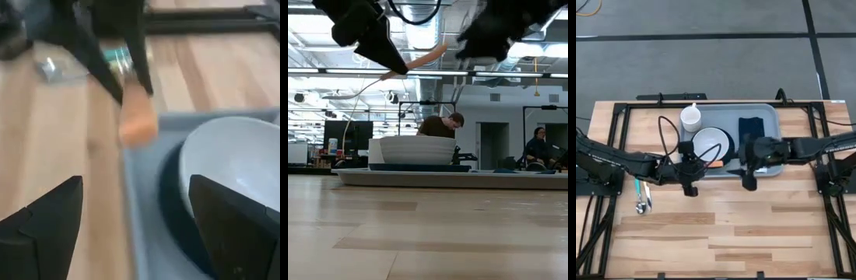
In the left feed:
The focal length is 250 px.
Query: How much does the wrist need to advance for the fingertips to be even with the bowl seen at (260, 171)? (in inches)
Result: 6.9in
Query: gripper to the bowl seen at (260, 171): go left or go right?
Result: Right
